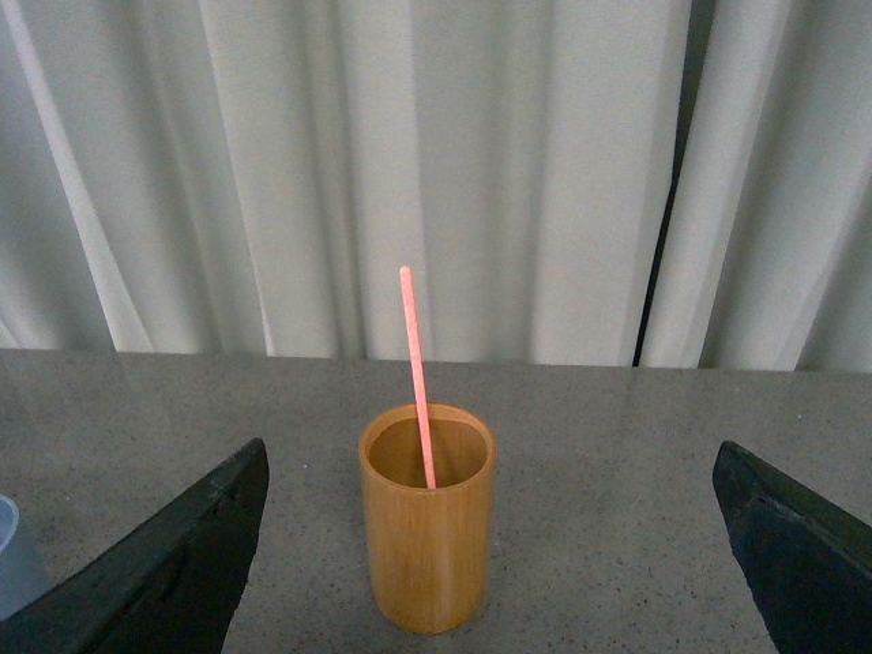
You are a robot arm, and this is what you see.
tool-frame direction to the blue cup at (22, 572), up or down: down
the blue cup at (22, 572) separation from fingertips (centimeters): 34.5
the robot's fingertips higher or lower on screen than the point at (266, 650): higher
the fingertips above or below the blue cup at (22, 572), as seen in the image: above
